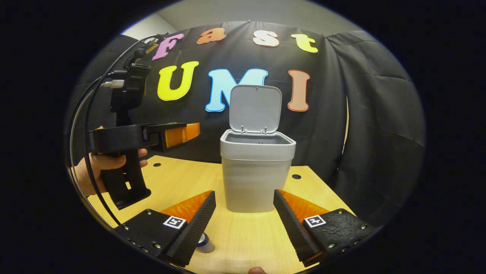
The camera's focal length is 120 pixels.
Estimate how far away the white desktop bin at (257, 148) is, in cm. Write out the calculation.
Actual size ≈ 18.4 cm
Opposite edges: (220, 148), (294, 148)
Apparent size = 294 - 220 = 74 px
Depth = focal length * actual size / apparent size = 120 * 18.4 / 74 = 29.8 cm
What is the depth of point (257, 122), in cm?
44.2
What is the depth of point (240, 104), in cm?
41.2
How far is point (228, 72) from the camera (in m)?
0.576
